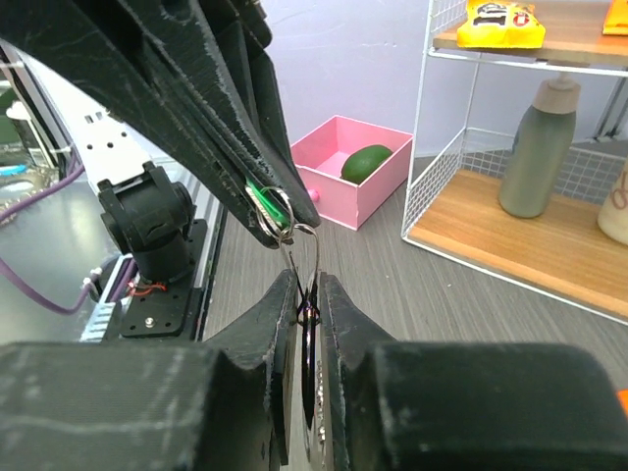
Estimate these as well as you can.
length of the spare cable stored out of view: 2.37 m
The worktop at (x=402, y=289) is how far from the camera? Use a full sentence.

Seen from the camera, the worktop at (x=402, y=289) lies at a depth of 0.450 m.

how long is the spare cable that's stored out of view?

2.37 m

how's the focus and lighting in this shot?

it's evenly lit and mostly clear, though the gripper closest to the camera is blurry.

Distance of point (x=206, y=140) from the lens? Use a full sentence.

The camera sees point (x=206, y=140) at a depth of 0.119 m.

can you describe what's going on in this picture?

black robot grippers are holding a metal ring with something green on it above a grey surface, with a pink box and a wire shelf of items behind.

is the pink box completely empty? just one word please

no

